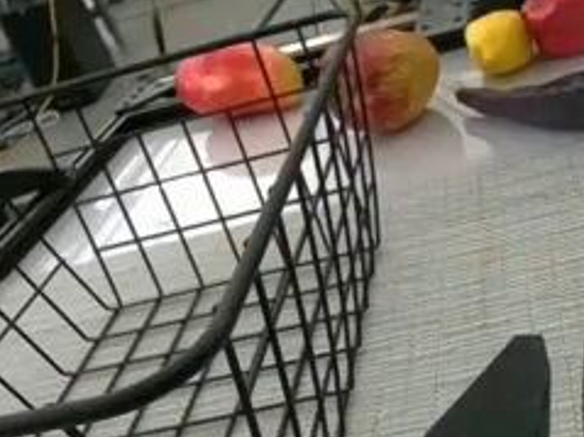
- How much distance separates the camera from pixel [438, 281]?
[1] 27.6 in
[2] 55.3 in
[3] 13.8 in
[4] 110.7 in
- 3
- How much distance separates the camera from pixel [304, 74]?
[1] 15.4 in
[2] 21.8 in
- 2
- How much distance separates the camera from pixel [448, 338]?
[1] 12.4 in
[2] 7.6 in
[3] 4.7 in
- 1
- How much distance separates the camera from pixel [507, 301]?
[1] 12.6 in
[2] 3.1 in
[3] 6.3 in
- 1
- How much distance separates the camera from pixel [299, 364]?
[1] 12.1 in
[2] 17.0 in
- 1
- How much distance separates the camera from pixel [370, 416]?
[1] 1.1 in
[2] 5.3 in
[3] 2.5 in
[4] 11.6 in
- 4
